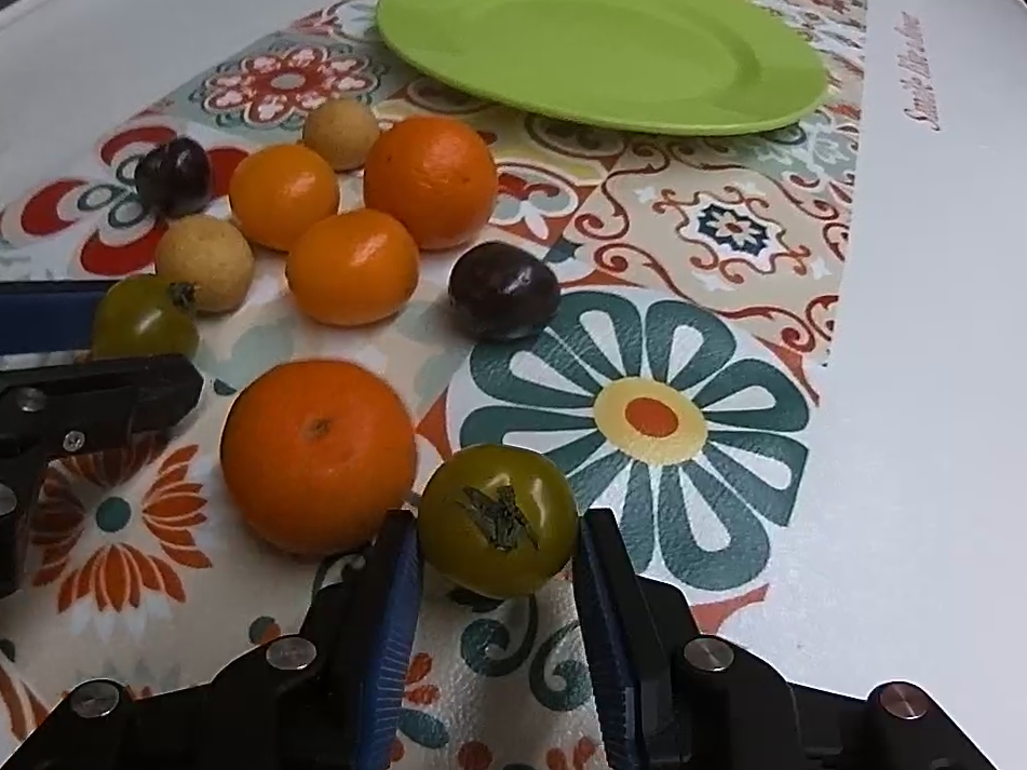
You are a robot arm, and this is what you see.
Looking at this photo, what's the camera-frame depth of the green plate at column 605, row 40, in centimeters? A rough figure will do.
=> It's about 30 centimeters away.
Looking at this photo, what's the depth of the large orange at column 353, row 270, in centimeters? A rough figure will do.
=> It's about 16 centimeters away.
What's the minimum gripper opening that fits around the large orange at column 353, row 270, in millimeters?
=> roughly 35 millimeters
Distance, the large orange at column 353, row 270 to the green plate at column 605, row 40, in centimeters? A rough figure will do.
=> Around 21 centimeters.
